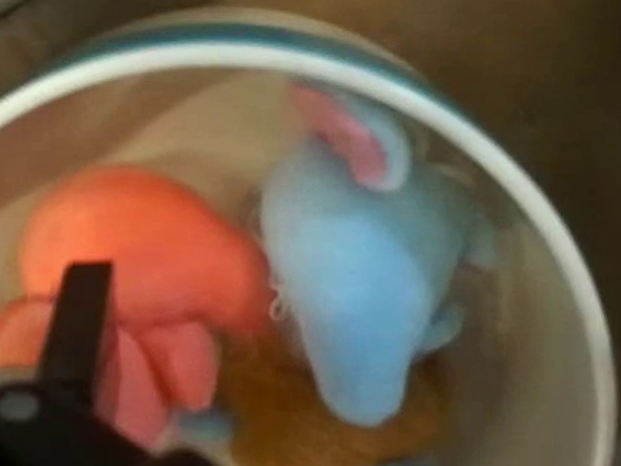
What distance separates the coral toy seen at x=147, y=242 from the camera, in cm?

The depth is 17.1 centimeters.

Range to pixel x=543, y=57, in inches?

I'd estimate 8.3 inches.

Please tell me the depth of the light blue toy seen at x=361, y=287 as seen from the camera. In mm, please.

Roughly 173 millimeters.

